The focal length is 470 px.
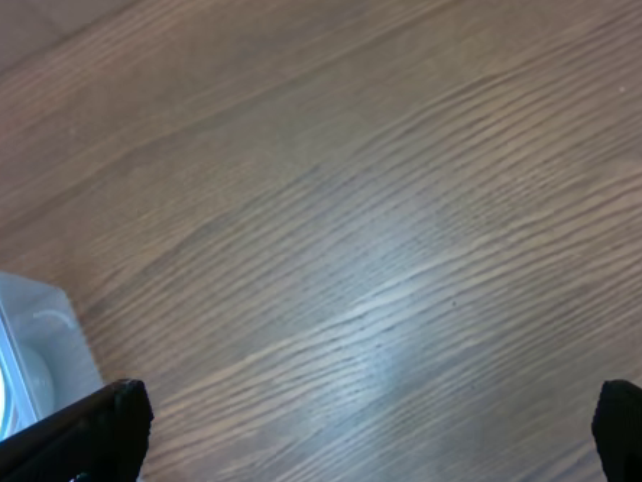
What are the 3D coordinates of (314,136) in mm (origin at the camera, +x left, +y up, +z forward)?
(4, 91, 413)

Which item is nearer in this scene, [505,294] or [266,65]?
[505,294]

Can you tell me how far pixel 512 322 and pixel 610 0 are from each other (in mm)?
297

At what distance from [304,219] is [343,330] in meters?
0.10

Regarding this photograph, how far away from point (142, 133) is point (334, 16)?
0.21 metres

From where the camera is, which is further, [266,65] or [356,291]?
[266,65]

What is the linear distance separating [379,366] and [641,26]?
362 millimetres

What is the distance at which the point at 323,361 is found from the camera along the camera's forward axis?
0.37 meters

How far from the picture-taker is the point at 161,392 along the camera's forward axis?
1.274 ft

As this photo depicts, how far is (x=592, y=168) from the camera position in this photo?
35.5 cm

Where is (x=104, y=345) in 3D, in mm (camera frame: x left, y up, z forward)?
(178, -87, 409)

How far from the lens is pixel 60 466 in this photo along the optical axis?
0.07 m

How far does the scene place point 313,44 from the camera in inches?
17.18

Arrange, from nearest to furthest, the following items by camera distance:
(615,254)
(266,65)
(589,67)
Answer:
1. (615,254)
2. (589,67)
3. (266,65)

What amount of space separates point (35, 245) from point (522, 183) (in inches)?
16.93

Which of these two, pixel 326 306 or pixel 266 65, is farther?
pixel 266 65

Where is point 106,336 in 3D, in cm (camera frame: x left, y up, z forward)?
(17.8, -8.0, 41.0)

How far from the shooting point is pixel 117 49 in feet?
1.58

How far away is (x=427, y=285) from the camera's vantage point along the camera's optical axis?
363 mm

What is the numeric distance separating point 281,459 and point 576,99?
372 mm

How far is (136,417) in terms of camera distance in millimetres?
97

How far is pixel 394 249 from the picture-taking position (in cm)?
37.5

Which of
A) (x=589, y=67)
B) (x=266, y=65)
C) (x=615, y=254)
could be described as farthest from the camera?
(x=266, y=65)
